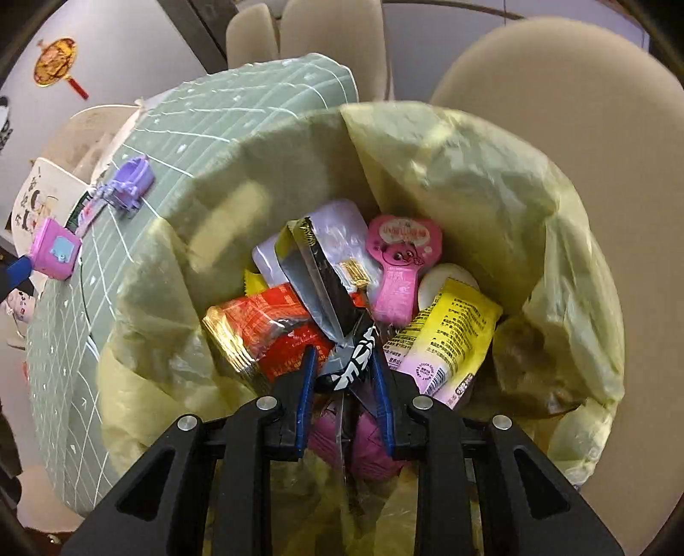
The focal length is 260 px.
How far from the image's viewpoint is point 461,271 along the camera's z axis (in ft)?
0.439

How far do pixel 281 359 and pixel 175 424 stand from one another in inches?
2.17

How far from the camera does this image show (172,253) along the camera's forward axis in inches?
3.86

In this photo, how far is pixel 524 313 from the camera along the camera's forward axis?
98 millimetres

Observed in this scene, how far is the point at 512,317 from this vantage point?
4.77 inches

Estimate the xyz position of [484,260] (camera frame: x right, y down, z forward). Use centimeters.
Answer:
(7.3, -1.4, 12.1)

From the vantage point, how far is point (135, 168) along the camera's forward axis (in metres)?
0.221

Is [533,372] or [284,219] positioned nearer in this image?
[533,372]

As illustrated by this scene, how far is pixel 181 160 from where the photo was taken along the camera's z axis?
0.232 meters

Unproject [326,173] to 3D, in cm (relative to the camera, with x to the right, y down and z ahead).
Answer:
(-0.9, -6.6, 14.4)

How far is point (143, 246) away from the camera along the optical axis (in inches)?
3.49

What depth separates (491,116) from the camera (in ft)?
0.405

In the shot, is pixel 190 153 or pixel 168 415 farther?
pixel 190 153

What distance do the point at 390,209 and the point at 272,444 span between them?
0.138 metres

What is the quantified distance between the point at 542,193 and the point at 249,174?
13.8 cm

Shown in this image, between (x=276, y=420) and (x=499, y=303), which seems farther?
(x=499, y=303)

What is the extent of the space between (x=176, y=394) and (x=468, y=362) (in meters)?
0.129
